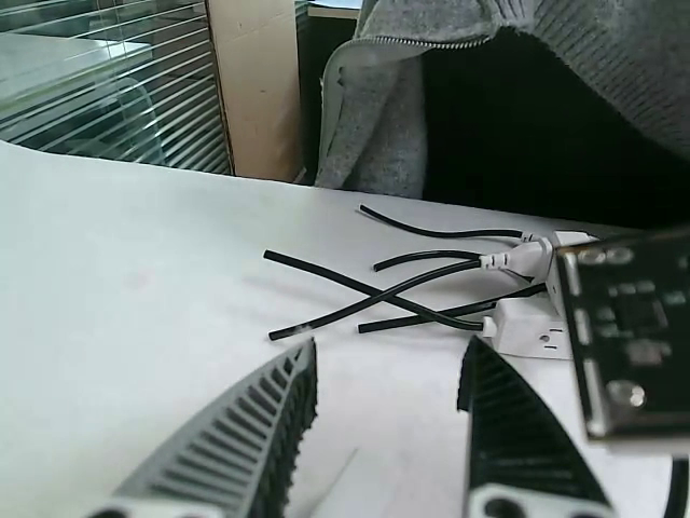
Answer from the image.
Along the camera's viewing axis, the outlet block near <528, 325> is 0.260 m out.
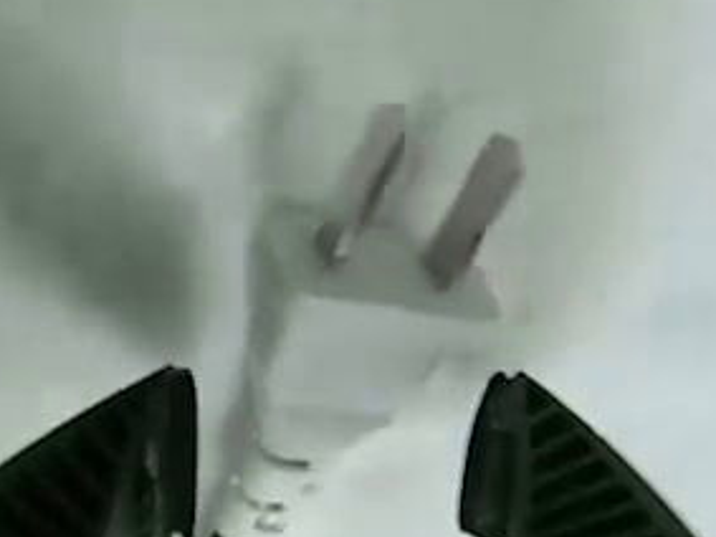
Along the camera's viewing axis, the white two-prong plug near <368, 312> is 0.115 m out.
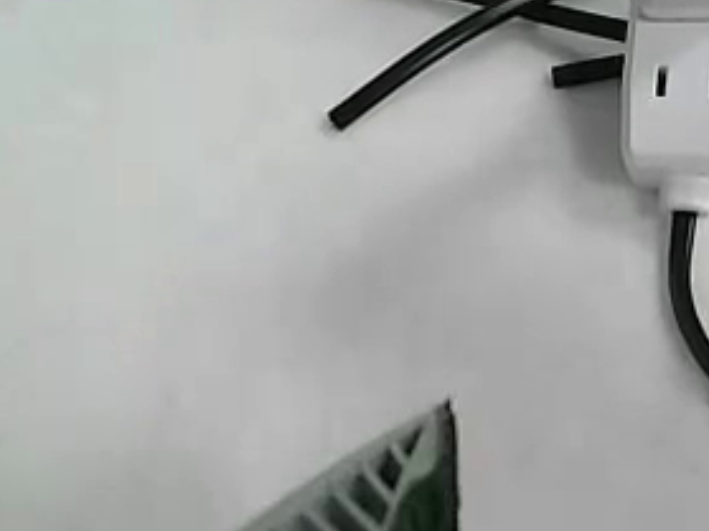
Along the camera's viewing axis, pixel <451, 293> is 0.242 m out.
